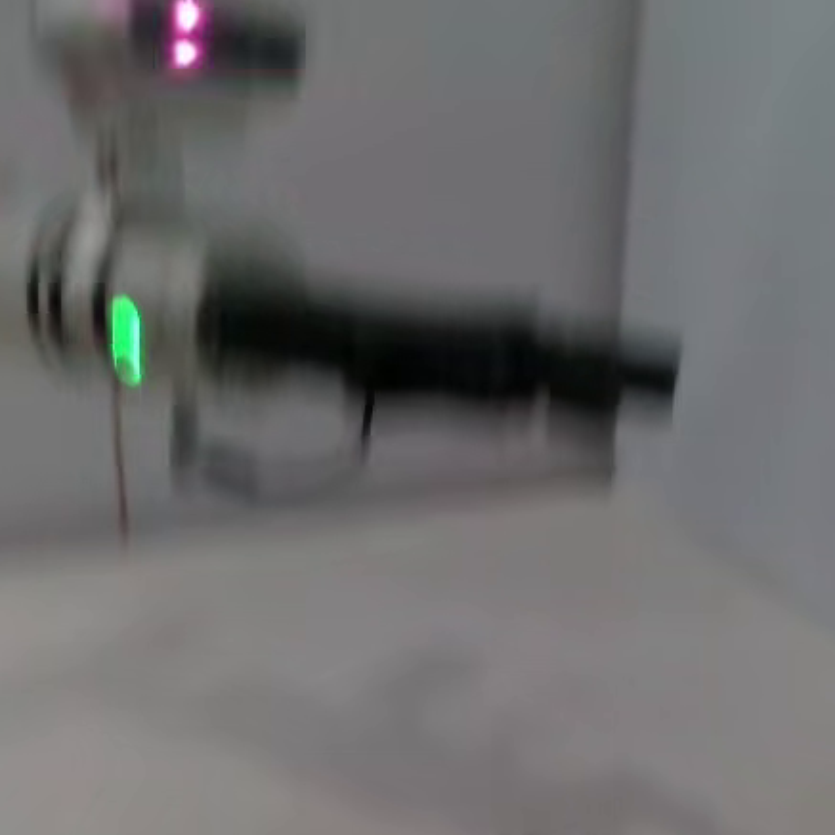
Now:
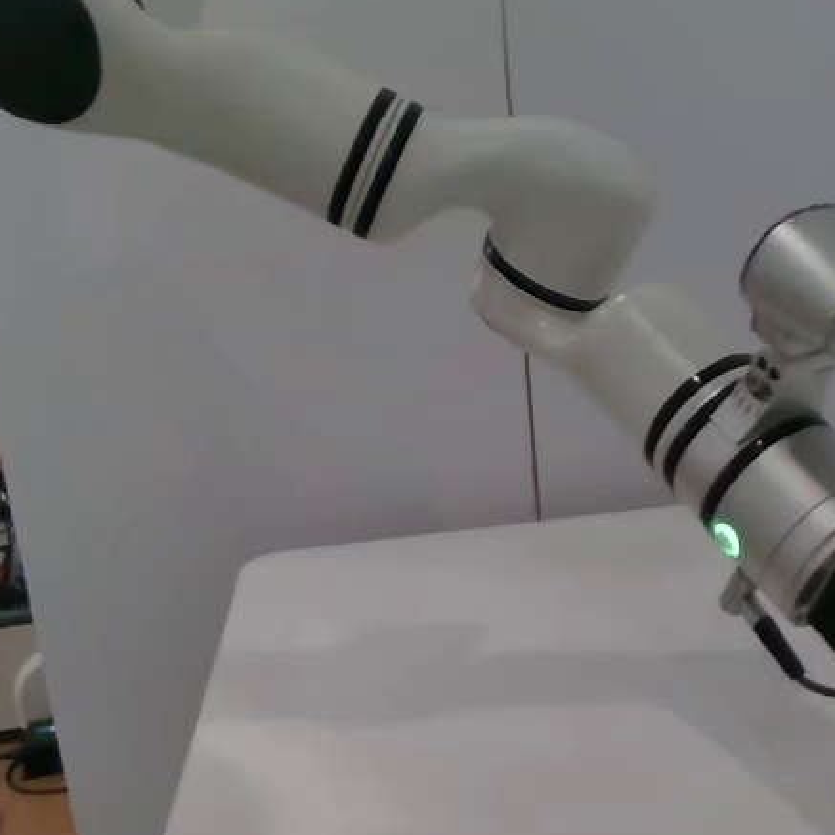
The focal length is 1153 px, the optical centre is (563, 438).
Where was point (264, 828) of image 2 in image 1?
out of view
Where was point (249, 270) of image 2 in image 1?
out of view
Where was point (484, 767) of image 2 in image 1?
out of view
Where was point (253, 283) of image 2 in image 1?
out of view
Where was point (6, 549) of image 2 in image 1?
out of view
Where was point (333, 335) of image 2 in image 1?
out of view
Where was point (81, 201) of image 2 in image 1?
out of view
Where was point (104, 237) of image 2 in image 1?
out of view
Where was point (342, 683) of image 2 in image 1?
out of view
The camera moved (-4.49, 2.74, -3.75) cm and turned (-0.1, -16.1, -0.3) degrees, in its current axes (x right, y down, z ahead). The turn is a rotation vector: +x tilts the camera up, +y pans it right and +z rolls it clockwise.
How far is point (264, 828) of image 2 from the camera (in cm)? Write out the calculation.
In image 1: out of view, so can't triangulate
Depth ≈ 50.6 cm
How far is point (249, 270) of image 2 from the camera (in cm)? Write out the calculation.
In image 1: out of view, so can't triangulate
Depth ≈ 83.5 cm
